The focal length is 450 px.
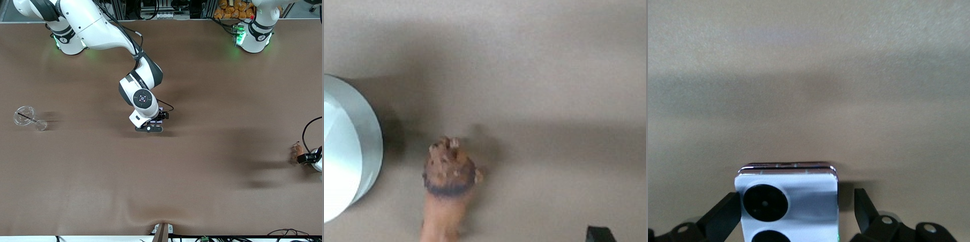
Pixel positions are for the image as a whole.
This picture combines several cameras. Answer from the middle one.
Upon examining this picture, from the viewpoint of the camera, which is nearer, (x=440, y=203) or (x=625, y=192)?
(x=440, y=203)

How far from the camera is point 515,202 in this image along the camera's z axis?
353 mm

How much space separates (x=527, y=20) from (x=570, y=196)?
5.36 inches

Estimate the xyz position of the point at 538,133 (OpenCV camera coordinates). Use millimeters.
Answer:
(40, 9, 338)

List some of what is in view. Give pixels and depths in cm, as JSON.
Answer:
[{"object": "lion statue", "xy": [447, 197], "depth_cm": 29.0}]

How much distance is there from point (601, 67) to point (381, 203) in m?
0.209

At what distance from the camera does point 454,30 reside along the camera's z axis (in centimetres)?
33.4

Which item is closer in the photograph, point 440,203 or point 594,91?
point 440,203

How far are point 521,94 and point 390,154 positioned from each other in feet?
0.390

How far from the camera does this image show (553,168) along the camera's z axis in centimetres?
34.1

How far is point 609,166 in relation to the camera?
332 millimetres

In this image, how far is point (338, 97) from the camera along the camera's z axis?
332 millimetres

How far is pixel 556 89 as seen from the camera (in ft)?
1.076

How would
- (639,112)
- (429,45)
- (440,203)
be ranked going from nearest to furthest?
(440,203) → (639,112) → (429,45)

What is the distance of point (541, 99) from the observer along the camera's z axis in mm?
332

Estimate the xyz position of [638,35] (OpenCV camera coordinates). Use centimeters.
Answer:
(10.7, -6.0, 30.9)

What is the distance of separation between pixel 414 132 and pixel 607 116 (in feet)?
0.488

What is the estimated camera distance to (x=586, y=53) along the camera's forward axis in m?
0.318
